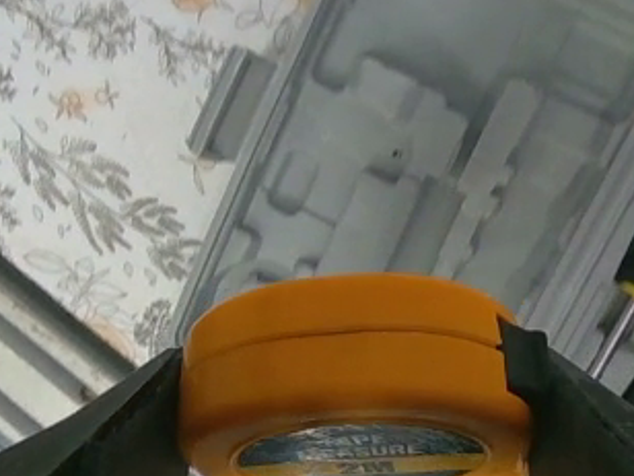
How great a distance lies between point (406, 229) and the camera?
0.292 m

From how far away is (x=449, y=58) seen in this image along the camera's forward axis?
29.0 cm

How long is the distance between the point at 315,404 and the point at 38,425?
0.285 metres

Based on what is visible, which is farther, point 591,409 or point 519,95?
point 519,95

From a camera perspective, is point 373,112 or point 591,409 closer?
point 591,409

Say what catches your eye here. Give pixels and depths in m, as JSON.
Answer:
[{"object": "open grey case", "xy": [418, 71], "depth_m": 0.293}]

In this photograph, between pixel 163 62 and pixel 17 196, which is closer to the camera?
pixel 163 62

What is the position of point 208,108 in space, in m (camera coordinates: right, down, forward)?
(-0.039, -0.047, 0.300)

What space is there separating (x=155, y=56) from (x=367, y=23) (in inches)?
3.47

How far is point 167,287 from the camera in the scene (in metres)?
0.336

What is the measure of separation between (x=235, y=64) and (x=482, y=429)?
208mm

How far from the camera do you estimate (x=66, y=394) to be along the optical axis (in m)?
0.354

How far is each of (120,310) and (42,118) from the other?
0.086 m

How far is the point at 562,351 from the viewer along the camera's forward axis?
0.271m

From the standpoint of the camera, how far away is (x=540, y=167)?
281mm

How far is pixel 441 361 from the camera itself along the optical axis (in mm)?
112

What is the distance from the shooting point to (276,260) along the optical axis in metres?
0.310

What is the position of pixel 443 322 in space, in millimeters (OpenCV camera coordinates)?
(18, 12, 114)
